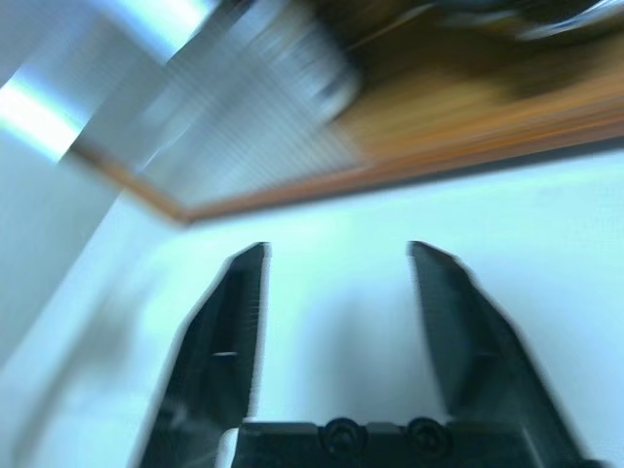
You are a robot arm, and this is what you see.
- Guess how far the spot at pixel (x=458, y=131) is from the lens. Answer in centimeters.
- About 18 centimeters.
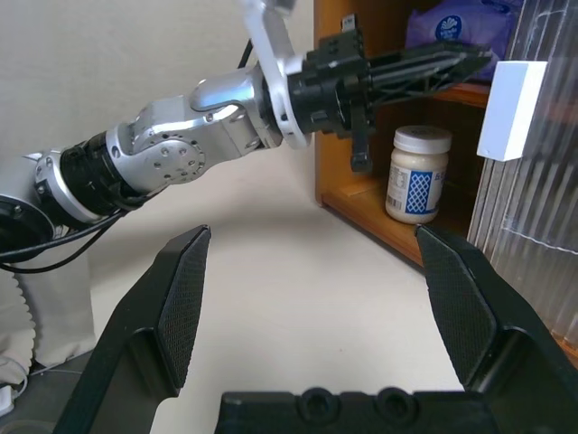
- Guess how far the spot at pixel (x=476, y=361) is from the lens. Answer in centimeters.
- About 7 centimeters.
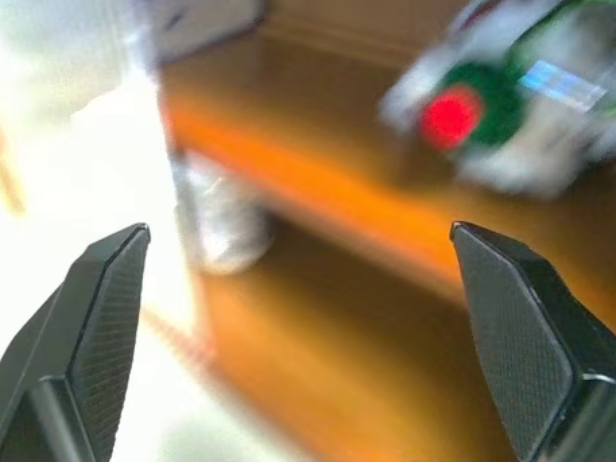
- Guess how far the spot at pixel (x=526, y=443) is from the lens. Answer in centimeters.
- About 9 centimeters.
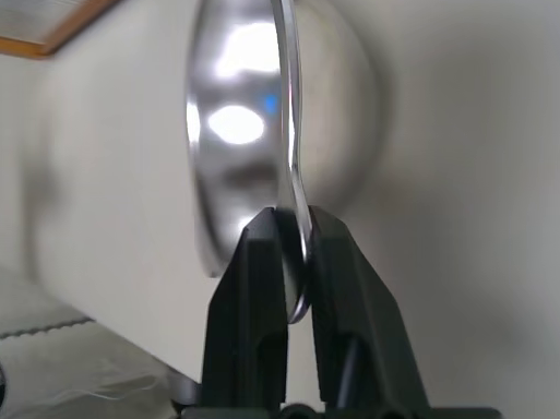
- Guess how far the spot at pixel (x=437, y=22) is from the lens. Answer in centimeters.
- About 17 centimeters.
